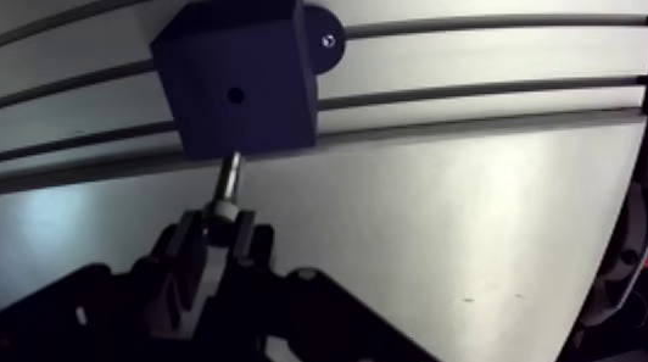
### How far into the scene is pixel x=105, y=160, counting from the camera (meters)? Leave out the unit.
0.348

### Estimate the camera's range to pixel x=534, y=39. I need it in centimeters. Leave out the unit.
28.5

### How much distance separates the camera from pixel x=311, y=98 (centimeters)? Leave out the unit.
25.5

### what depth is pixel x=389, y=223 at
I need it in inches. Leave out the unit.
14.8

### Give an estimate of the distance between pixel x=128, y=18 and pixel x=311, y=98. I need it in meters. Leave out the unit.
0.137

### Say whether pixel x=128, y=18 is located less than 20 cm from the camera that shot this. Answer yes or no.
no

